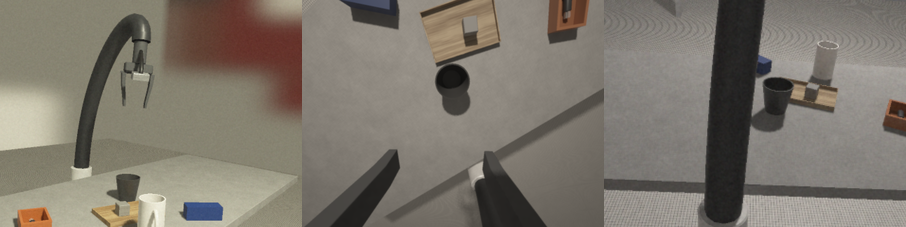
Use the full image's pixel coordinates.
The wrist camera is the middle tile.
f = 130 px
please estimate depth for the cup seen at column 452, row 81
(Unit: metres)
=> 0.387
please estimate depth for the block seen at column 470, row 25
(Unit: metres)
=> 0.317
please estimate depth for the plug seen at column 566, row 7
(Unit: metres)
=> 0.330
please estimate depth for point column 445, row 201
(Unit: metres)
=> 1.571
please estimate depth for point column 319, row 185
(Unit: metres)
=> 0.491
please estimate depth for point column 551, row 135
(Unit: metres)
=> 1.344
